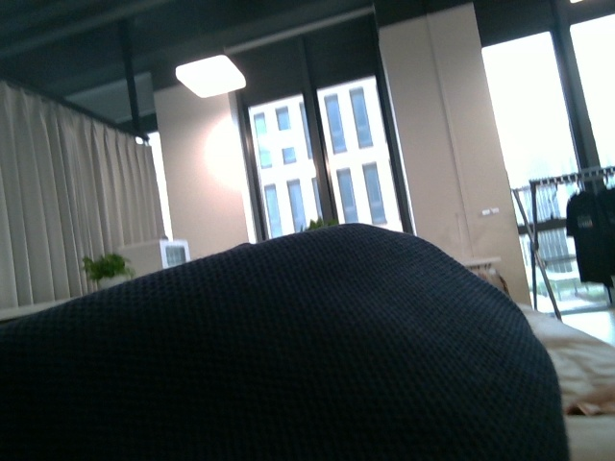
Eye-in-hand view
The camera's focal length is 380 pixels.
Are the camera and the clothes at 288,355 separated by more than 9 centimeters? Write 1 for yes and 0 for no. 0
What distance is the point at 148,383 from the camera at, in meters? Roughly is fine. 0.07 meters
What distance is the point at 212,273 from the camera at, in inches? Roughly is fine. 3 inches
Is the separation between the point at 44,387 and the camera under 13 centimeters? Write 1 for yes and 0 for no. 1
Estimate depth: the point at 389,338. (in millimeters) 72 millimeters
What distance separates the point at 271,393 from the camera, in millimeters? 65 millimeters
